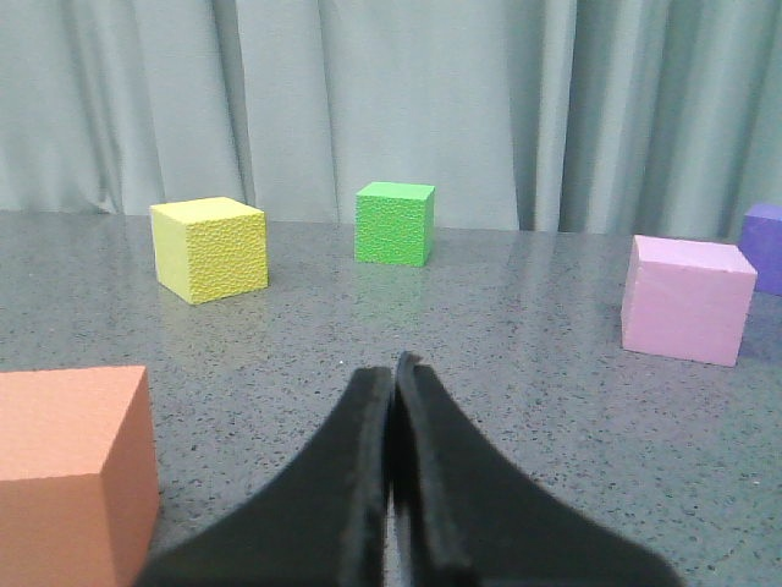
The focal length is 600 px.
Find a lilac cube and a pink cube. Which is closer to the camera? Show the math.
Lilac cube: pixel (761, 235), depth ≈ 47.6 cm
Pink cube: pixel (688, 287), depth ≈ 35.3 cm
Depths: 35.3 < 47.6
Closer: pink cube
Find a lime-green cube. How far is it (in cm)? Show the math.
Location: (395, 213)
Edges: (392, 263), (396, 184)
Size in pixels = √((396 - 392)² + (263 - 184)²) = 79 px
Actual size ≈ 7.2 cm
Distance from the camera = focal length · actual size / size in pixels = 600 · 7.2 / 79 = 54.7 cm
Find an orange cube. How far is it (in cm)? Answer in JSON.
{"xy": [80, 500], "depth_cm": 16.0}
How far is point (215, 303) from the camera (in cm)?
42.6
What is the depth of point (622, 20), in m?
0.593
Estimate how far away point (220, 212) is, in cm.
43.2
